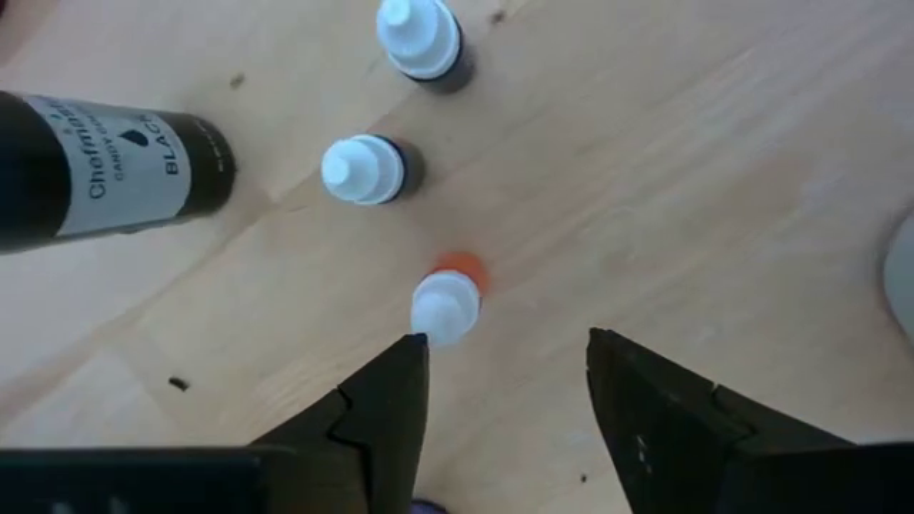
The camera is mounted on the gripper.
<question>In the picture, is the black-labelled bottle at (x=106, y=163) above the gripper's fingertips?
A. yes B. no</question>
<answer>A</answer>
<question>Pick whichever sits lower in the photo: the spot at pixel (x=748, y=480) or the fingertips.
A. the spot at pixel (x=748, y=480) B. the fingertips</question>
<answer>A</answer>
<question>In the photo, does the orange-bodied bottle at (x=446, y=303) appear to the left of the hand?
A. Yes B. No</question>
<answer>A</answer>
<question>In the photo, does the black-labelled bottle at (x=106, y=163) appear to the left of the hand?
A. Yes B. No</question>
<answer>A</answer>
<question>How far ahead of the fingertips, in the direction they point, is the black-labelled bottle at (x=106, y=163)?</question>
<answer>0.4 inches</answer>
